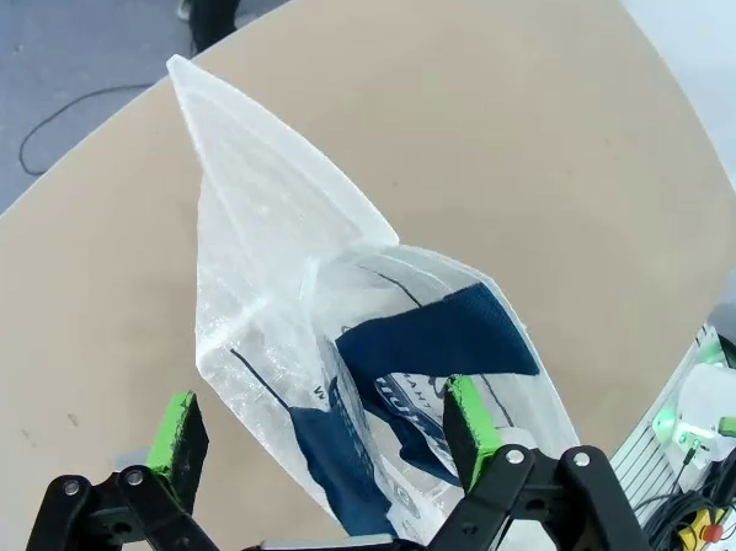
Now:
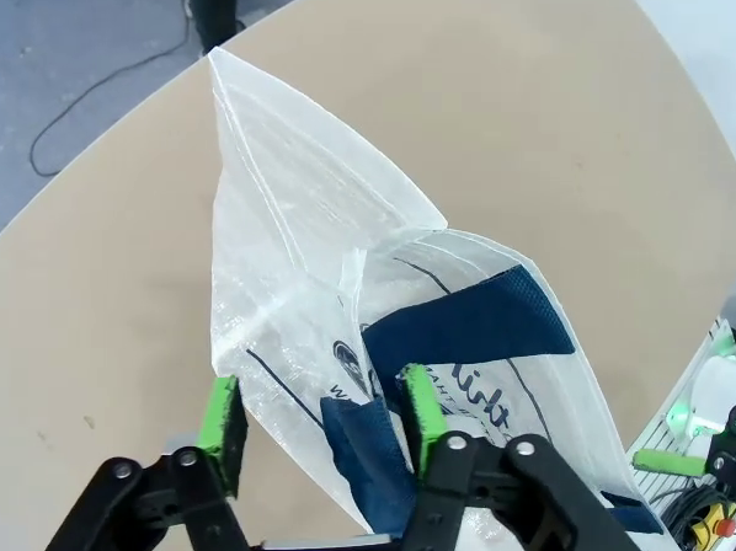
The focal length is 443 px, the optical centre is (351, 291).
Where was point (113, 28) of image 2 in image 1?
[107, 29]
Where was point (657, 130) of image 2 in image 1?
[645, 138]
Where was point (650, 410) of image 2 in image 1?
[634, 417]
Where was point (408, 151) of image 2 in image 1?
[395, 155]
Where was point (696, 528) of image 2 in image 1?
[682, 533]
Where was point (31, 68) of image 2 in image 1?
[24, 67]
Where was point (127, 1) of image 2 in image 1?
[121, 2]
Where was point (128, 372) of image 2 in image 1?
[113, 370]
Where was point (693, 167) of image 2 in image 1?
[681, 175]
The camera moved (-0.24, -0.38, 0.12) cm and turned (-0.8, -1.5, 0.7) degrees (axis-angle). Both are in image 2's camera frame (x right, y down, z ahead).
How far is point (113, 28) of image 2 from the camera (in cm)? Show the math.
Match in image 1: (107, 29)
Lens distortion: too large to triangulate
Estimated depth ≈ 121.1 cm
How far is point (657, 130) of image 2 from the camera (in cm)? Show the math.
Match in image 1: (645, 138)
Lens distortion: too large to triangulate
Estimated depth ≈ 43.7 cm
